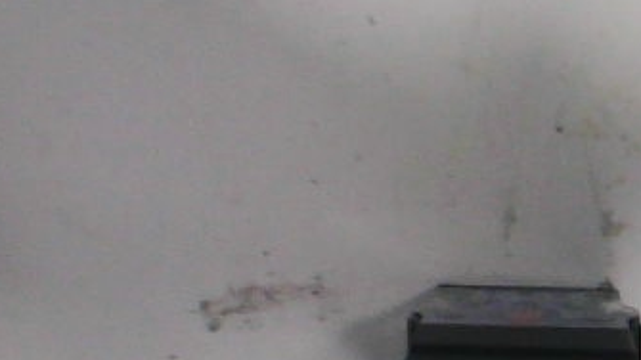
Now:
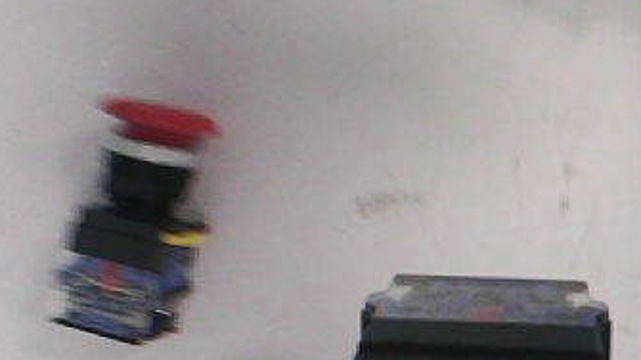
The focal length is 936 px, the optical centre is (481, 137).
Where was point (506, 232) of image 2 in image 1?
hidden
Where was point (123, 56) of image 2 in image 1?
out of view
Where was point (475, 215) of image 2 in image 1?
hidden
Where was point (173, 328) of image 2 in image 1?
out of view
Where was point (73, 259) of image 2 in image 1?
out of view
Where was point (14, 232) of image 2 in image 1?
out of view
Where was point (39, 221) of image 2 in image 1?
out of view
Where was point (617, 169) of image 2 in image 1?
out of view
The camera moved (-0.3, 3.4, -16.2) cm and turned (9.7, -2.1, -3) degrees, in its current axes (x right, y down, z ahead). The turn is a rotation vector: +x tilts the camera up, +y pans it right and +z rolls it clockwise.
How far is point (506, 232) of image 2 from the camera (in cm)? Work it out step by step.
In image 1: hidden, so can't triangulate
Estimated depth ~ 32.5 cm
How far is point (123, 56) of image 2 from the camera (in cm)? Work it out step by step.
In image 1: out of view, so can't triangulate
Estimated depth ~ 33.8 cm
